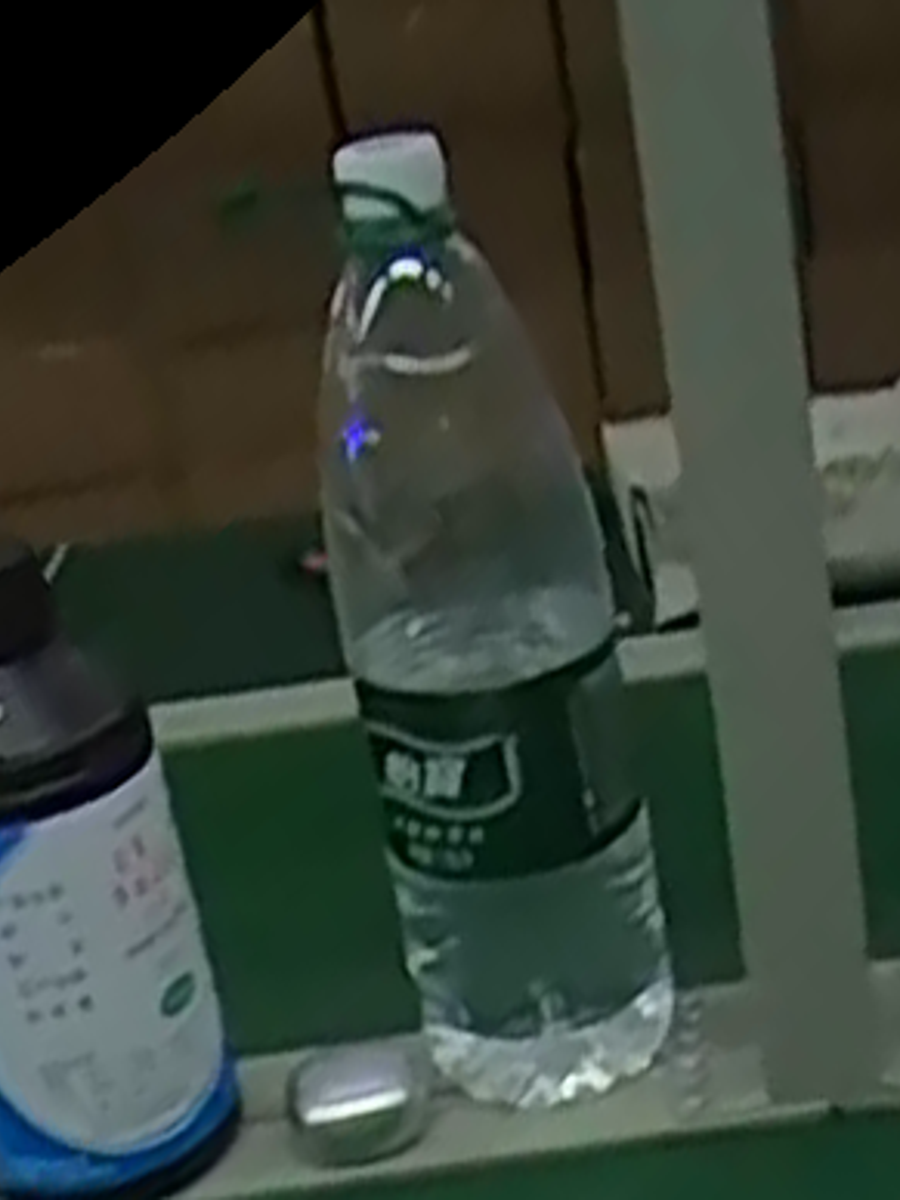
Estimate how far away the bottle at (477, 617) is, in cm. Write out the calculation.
Endpoints: (377, 133), (576, 1101)
Real size ≈ 32.9 cm
Size in pixels = √((576 - 377)² + (1101 - 133)²) = 988 px
Focal length ≈ 2170 px
Depth = focal length · real size / size in pixels = 2170 · 32.9 / 988 = 72.3 cm
